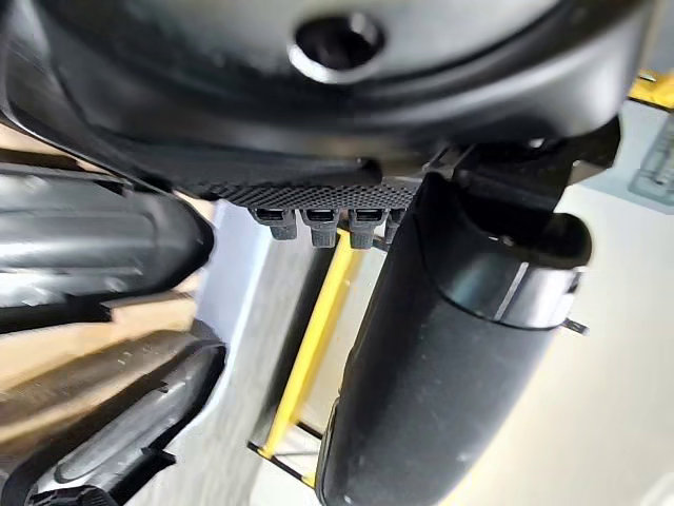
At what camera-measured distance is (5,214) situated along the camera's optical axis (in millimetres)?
231

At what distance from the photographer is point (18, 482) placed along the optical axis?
28.7 cm

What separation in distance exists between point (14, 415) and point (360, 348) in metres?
0.416

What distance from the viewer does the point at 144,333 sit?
0.408m

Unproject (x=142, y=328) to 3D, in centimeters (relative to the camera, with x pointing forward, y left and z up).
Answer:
(40.0, 26.1, -7.9)

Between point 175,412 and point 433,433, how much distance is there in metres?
0.525

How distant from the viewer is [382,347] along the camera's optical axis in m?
0.066

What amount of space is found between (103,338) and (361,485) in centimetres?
40.2

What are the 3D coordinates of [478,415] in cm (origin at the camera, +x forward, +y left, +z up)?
(6.5, -2.6, -3.1)

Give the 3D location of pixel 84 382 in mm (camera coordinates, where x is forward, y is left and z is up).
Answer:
(348, 292, -128)

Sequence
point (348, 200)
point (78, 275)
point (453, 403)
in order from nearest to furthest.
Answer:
point (453, 403) → point (348, 200) → point (78, 275)

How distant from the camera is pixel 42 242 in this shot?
25.7cm

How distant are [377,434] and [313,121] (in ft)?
0.214

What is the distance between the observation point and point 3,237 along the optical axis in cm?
23.4

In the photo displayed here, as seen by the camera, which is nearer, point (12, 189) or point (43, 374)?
point (12, 189)

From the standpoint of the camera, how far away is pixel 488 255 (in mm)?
50

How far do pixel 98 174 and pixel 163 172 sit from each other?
0.983ft

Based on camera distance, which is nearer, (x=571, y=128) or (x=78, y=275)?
(x=571, y=128)

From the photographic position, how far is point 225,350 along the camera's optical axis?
0.544 m

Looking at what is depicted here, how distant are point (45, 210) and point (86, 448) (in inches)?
10.39

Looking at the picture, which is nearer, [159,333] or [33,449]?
[33,449]

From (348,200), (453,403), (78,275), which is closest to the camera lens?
(453,403)

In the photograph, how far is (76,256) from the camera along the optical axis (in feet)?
0.937
